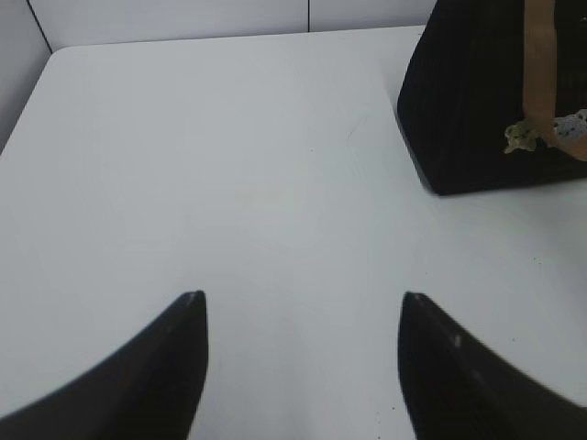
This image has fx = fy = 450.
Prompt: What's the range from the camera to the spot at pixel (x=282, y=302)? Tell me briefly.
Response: 37.9cm, roughly.

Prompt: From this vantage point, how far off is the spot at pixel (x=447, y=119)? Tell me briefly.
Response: The depth is 41.9cm.

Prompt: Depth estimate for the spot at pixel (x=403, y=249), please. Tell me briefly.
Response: It's about 41.5cm away.

